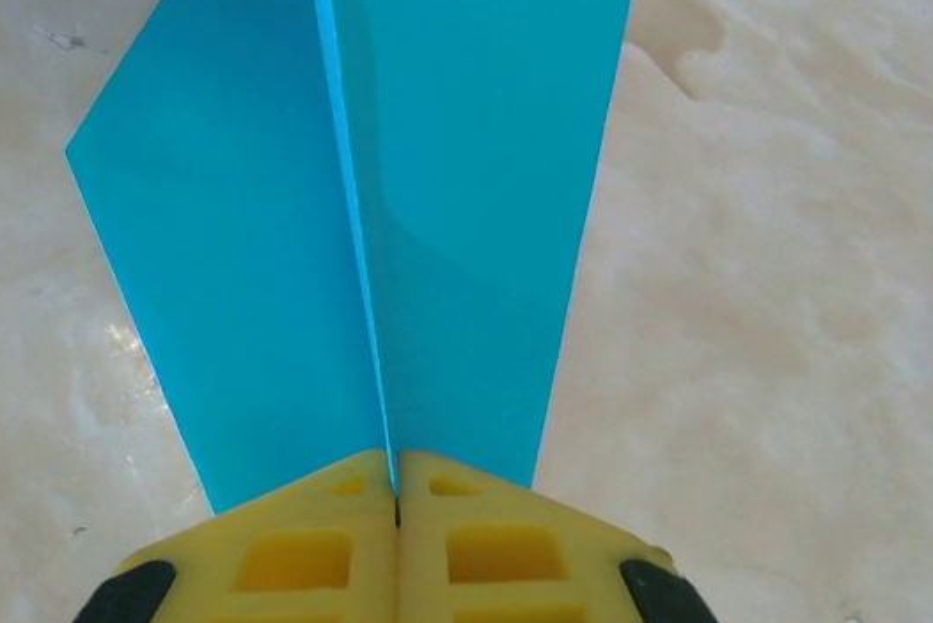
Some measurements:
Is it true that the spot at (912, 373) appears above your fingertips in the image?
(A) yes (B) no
(A) yes
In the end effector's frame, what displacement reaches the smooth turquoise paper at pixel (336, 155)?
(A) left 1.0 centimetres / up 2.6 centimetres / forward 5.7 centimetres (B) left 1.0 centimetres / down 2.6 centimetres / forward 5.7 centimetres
(A) left 1.0 centimetres / up 2.6 centimetres / forward 5.7 centimetres
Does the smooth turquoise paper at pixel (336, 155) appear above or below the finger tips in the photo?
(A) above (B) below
(A) above
